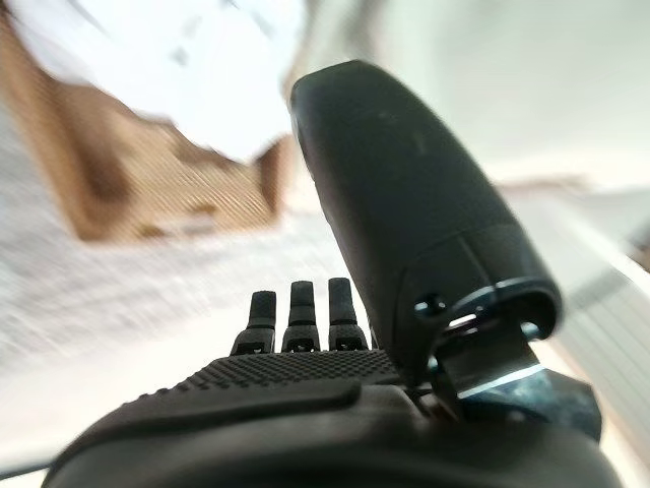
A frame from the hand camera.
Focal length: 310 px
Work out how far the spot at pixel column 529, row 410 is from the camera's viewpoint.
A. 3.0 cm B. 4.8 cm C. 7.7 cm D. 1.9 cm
B. 4.8 cm
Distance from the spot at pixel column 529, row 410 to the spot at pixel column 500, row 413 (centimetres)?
0.5 cm
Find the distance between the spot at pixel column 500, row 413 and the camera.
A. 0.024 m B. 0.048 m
B. 0.048 m
